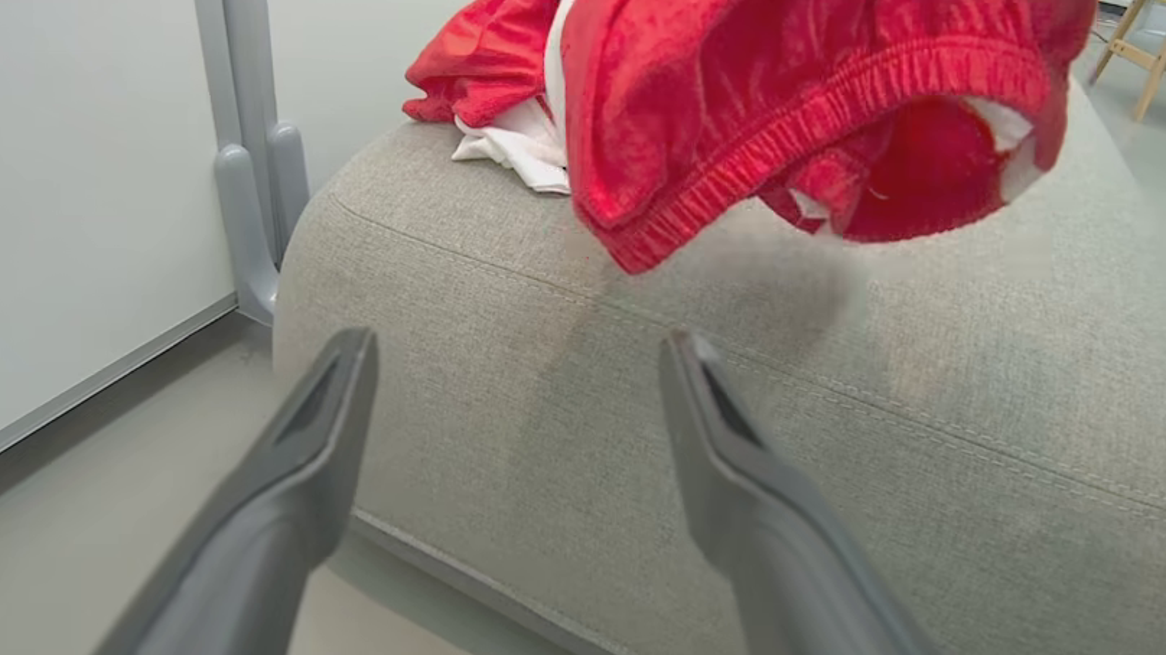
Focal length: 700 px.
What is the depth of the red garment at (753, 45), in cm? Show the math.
Physical size ≈ 14.1 cm
Edges: (560, 45), (1083, 45)
Size in pixels = 1083 - 560 = 523 px
Distance = focal length · physical size / size in pixels = 700 · 14.1 / 523 = 18.9 cm
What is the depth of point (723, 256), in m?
0.36
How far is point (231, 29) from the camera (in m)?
0.64
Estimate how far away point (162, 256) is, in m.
0.65
